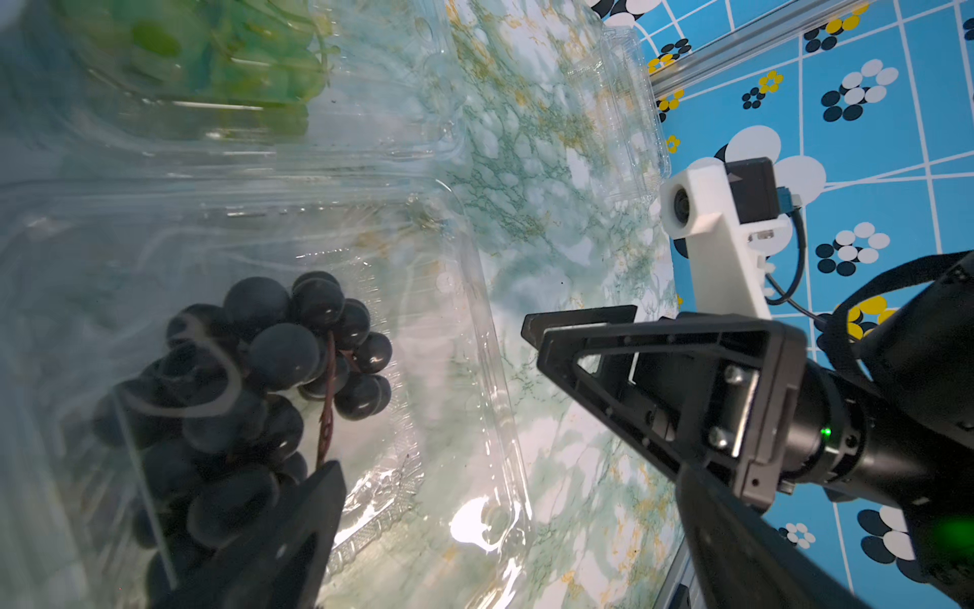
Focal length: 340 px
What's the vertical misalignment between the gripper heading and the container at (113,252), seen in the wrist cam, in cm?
up 4.5 cm
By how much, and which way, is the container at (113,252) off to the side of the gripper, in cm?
left 13.5 cm
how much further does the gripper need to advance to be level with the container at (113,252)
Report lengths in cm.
4.8 cm
